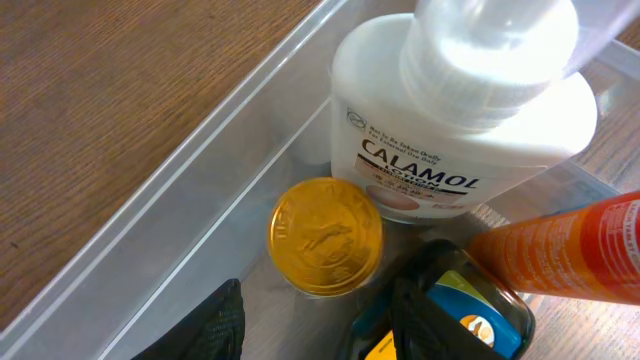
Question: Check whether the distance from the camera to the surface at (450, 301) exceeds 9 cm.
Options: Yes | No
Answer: Yes

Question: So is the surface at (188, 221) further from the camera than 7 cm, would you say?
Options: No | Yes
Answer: Yes

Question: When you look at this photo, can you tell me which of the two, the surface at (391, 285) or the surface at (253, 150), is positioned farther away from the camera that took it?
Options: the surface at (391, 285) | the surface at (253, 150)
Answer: the surface at (253, 150)

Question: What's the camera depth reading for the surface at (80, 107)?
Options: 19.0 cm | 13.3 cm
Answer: 19.0 cm

